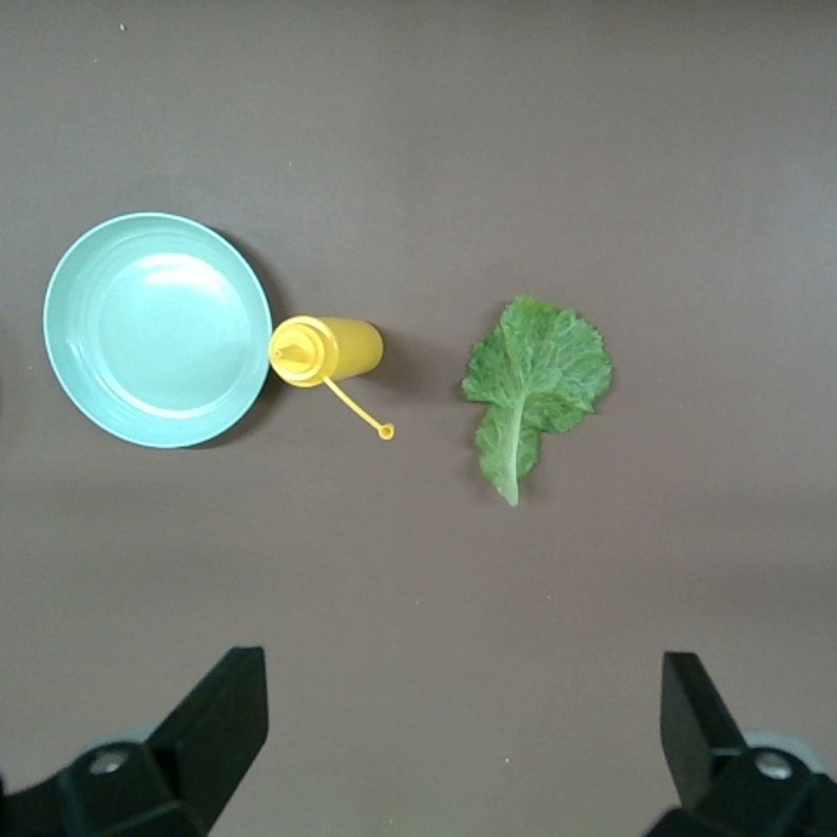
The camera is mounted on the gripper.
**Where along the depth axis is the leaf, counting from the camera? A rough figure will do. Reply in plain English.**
The distance between the lens and the leaf is 0.57 metres.

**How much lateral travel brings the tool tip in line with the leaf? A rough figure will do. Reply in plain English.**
Relative to the jaws, the side-to-side position of the leaf is 0.04 metres to the right.

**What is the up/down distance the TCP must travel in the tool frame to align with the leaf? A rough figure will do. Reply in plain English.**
In tool coordinates, the vertical delta from the gripper's pointing axis to the leaf is 0.05 metres up.

